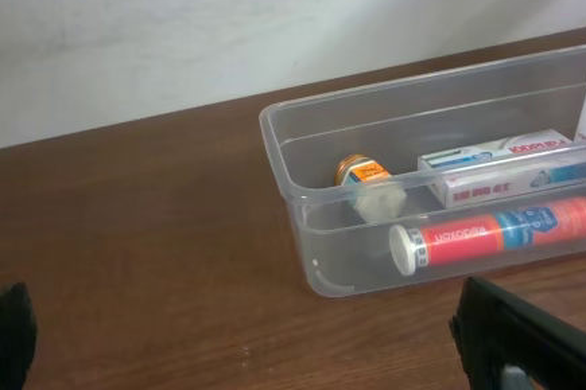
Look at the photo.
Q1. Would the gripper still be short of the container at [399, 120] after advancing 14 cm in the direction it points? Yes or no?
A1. yes

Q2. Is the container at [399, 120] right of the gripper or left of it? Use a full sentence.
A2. To center on the container at [399, 120], the arm must translate right.

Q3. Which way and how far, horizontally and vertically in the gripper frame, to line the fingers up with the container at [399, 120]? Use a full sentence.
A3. To line the gripper up with the container at [399, 120] in its own frame, it should move 12.6 cm to the right and 6.9 cm down.

